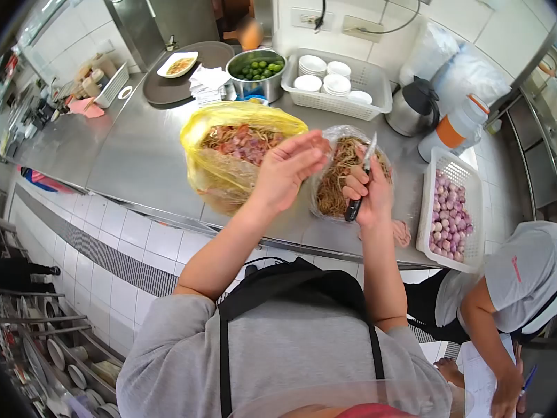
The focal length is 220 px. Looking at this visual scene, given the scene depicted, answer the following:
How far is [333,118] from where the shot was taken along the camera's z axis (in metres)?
0.61

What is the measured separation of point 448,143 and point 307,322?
0.57 metres

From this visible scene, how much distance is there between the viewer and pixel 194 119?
14.73 inches

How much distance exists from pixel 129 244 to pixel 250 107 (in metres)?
1.57

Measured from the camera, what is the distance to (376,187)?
1.014 feet

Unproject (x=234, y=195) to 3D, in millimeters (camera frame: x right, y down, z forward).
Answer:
(-78, -23, 372)

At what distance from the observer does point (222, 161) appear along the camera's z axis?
37.1 cm

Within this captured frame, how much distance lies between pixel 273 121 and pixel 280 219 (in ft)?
0.93

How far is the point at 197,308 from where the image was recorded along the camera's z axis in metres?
0.24

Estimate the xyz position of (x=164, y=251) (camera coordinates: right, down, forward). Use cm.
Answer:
(-81.5, 30.6, 135.9)

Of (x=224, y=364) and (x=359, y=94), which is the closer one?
(x=224, y=364)

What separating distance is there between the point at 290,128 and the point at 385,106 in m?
0.32

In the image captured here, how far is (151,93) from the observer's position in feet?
2.18

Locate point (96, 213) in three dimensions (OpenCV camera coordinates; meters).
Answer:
(-1.691, 0.047, 1.451)

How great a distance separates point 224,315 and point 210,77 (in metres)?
0.62

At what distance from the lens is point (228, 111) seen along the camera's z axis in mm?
379

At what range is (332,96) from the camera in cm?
52.0

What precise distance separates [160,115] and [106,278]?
155.6 centimetres

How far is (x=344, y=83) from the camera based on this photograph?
0.50 meters
